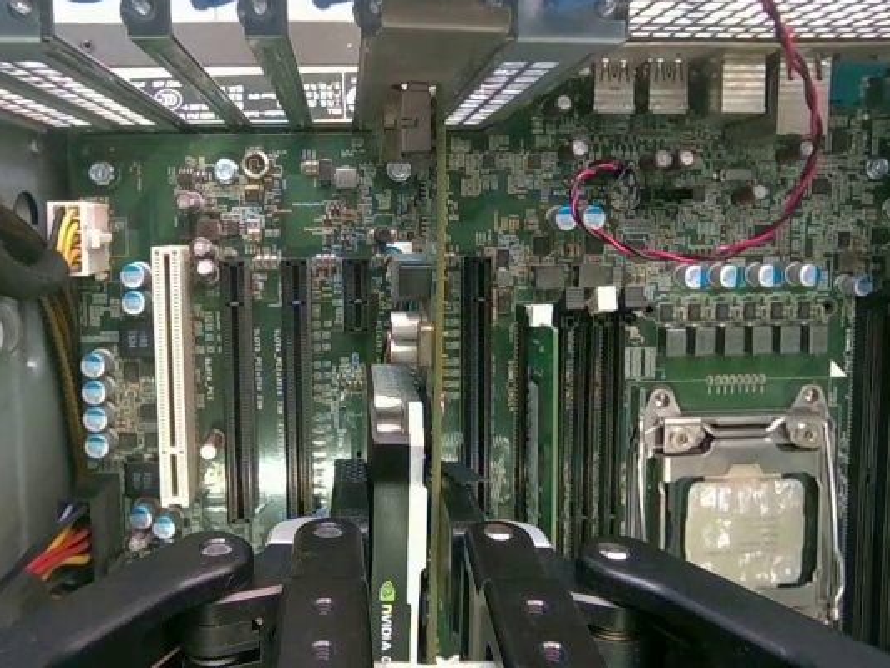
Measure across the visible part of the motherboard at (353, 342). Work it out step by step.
Physical size: about 27.4 cm
Edges: (82, 342), (855, 342)
Apparent size = 855 - 82 = 773 px
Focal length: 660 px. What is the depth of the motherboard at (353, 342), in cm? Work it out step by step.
Depth = focal length * physical size / apparent size = 660 * 27.4 / 773 = 23.4 cm
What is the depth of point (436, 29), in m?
0.114
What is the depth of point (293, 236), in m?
0.225
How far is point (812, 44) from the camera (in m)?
0.191
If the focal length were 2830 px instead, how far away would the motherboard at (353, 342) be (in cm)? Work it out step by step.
Depth = focal length * physical size / apparent size = 2830 * 27.4 / 773 = 100.3 cm
